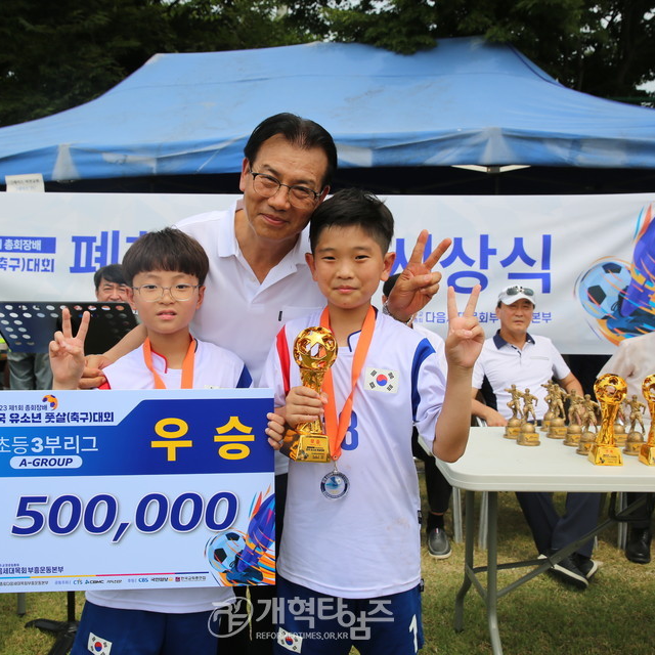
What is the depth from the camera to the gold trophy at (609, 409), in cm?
234.6
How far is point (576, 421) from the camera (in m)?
2.765
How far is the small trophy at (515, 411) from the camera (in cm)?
280.7
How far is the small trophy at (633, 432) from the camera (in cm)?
248.4
